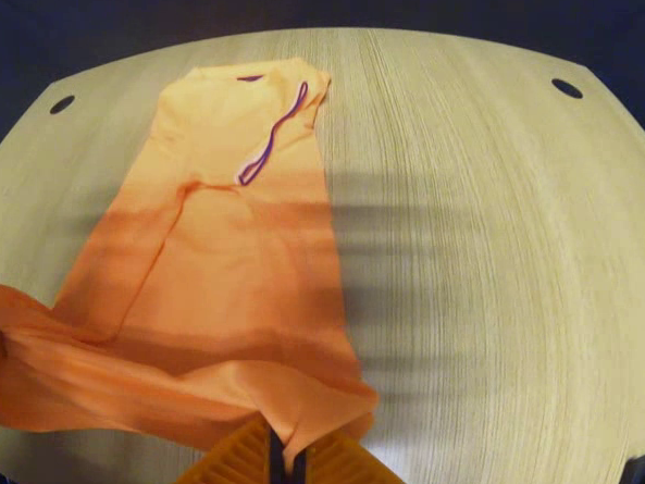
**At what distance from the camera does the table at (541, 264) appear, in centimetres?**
24.5 centimetres

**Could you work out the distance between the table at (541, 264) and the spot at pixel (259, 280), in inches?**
8.9 inches

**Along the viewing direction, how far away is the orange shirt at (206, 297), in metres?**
0.238 metres

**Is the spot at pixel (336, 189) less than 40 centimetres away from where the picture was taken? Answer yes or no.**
yes

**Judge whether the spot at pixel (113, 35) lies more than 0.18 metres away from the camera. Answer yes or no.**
yes

